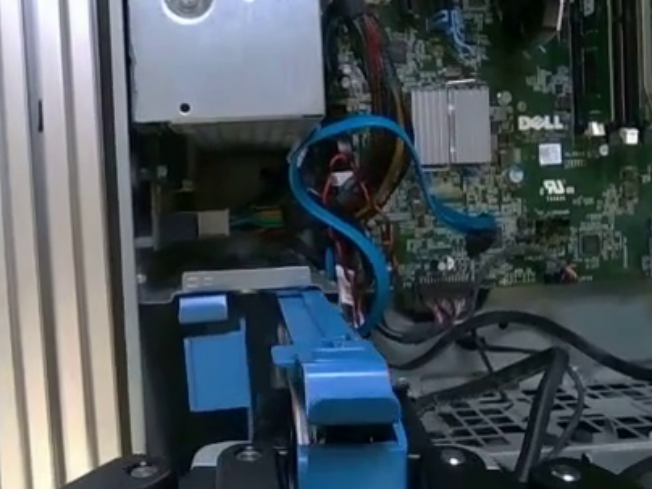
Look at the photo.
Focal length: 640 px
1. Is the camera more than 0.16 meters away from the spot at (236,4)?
Yes
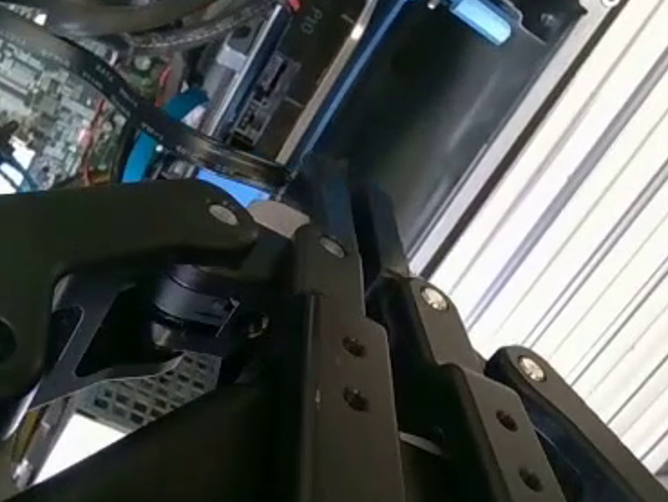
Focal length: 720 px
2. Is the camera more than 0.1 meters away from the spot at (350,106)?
Yes
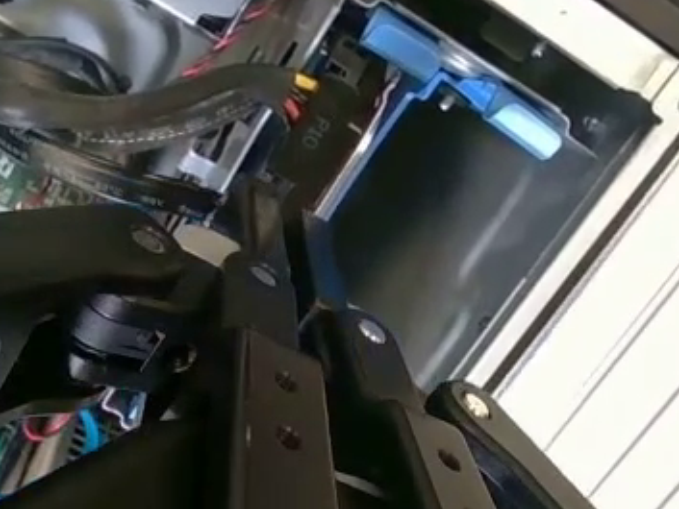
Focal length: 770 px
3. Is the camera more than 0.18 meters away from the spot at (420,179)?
Yes
